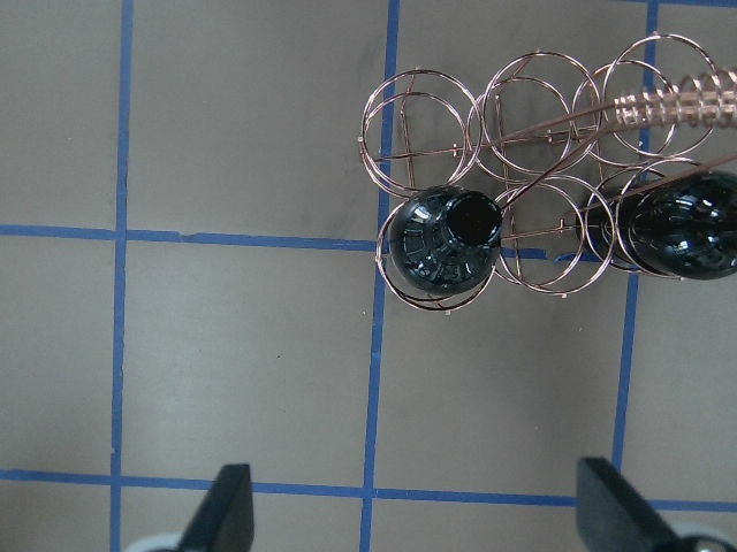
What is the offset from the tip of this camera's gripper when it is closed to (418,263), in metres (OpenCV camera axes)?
(0.016, -0.065, 0.169)

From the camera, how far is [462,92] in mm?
487

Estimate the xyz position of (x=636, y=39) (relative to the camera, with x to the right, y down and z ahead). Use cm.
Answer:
(23.9, -21.4, 48.6)

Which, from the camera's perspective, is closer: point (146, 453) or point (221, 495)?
point (221, 495)

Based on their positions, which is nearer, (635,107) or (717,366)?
(635,107)

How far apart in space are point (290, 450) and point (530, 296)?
0.271 meters

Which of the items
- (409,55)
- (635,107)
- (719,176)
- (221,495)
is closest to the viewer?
(221,495)

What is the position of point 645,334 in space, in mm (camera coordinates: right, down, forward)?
(255, 58, 503)

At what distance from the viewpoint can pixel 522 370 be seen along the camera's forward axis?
1.657ft

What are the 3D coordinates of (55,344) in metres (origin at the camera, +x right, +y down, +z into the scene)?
(-0.303, 0.068, 0.503)

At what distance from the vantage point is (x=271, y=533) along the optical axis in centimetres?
51.6

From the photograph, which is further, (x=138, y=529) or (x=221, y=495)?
(x=138, y=529)

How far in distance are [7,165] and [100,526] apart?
356mm

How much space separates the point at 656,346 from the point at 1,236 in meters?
0.626

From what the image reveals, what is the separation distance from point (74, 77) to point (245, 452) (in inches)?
15.12

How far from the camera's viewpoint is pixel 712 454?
51.1cm

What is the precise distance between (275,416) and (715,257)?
15.12 inches

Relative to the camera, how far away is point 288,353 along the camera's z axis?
504mm

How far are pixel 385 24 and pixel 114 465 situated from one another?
19.19 inches

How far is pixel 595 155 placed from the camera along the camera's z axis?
0.453 meters

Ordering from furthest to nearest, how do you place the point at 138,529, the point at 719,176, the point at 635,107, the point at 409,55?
the point at 138,529, the point at 409,55, the point at 719,176, the point at 635,107

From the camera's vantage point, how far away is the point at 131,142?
490mm

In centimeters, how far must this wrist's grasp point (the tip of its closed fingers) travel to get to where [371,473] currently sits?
37.7

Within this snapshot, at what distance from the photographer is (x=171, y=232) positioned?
49.6 cm

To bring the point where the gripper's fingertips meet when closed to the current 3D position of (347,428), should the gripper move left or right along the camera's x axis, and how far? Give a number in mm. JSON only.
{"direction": "left", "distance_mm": 38}

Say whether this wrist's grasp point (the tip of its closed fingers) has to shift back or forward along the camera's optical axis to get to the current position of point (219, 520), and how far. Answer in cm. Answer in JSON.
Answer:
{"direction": "back", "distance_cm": 4.4}

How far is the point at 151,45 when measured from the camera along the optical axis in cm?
48.3
